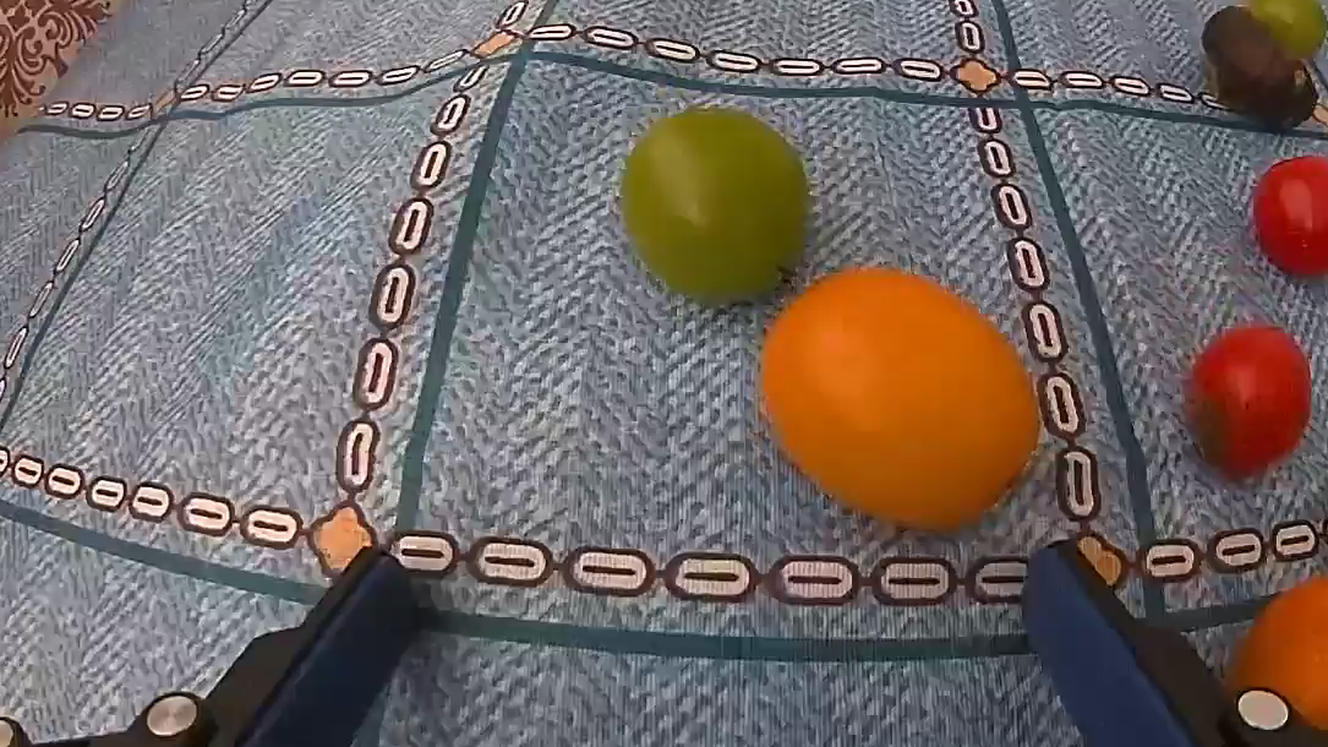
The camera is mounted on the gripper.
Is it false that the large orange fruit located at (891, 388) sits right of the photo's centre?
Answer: no
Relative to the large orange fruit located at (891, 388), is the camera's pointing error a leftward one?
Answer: yes
